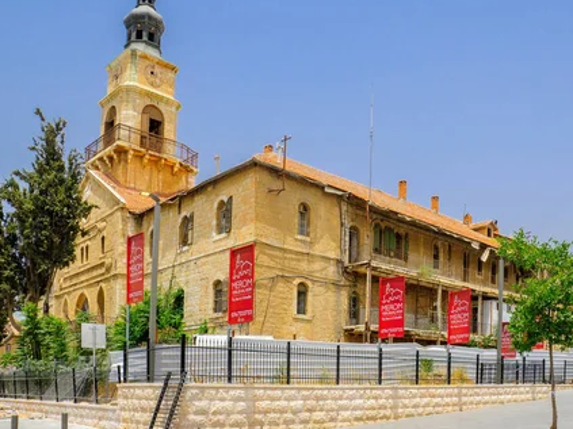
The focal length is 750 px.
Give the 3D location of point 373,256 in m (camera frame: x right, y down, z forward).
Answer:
(4.19, 2.03, 35.98)

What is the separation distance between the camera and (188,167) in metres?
45.5

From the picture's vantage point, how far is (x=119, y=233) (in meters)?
40.1

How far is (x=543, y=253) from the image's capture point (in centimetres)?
1381

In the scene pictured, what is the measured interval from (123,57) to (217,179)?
49.9ft

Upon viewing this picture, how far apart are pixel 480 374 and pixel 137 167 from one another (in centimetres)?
2480

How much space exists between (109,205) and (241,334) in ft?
50.0

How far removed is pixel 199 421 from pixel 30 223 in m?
23.0

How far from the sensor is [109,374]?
2223 centimetres

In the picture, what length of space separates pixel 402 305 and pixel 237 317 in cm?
908

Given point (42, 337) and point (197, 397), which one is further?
point (42, 337)

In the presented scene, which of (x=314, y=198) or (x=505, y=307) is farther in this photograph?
(x=505, y=307)

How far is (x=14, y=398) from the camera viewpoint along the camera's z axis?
29019mm

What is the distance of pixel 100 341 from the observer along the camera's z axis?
74.0 ft

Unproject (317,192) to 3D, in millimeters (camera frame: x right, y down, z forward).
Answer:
(1429, -992, 34177)

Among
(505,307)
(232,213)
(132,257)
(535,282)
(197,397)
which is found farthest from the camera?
(505,307)

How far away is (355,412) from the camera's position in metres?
19.8

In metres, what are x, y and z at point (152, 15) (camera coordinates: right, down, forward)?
(-8.46, -12.57, 47.40)

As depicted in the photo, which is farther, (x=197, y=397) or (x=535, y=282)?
(x=197, y=397)

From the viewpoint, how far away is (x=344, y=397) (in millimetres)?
19490

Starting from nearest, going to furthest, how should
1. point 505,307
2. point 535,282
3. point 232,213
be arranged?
point 535,282
point 232,213
point 505,307

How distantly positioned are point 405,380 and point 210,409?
763 centimetres

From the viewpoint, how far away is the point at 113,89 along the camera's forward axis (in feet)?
149
